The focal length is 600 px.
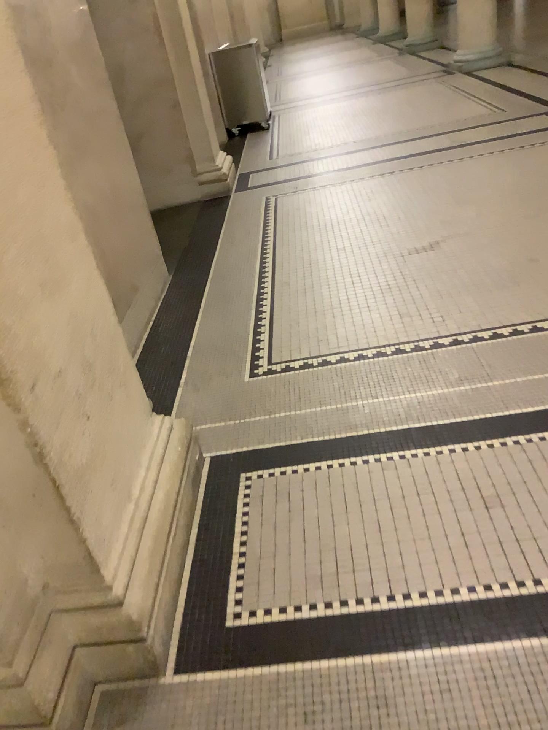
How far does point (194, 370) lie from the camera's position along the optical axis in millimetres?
2744

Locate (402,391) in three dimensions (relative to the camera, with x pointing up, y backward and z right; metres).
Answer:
(-0.13, -2.31, 0.50)

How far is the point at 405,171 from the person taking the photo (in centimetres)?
495

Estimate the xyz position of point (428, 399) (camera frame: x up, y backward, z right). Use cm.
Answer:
(-16, -223, 57)

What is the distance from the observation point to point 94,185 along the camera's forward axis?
9.41 feet

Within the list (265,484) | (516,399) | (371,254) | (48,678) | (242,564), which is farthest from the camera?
(371,254)

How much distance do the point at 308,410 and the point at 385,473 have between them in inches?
18.3

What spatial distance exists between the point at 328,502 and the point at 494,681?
27.5 inches

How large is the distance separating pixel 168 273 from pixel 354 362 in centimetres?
175

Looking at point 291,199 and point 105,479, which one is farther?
point 291,199

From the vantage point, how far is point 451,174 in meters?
4.64

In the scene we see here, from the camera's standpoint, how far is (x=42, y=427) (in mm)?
1267

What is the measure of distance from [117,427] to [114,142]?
6.86ft

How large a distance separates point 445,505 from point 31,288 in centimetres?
127

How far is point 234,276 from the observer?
364cm

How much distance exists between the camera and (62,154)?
2480 mm

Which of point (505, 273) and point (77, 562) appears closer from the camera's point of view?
point (77, 562)

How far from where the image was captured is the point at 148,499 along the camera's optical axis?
1695 millimetres

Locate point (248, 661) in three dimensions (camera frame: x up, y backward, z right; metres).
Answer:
(-0.74, -1.46, -0.06)

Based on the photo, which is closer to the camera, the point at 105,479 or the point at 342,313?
the point at 105,479

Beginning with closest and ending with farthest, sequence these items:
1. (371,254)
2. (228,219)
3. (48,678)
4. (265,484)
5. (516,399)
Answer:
(48,678)
(265,484)
(516,399)
(371,254)
(228,219)

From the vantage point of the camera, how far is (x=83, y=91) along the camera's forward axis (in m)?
2.81

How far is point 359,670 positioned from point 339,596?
22cm
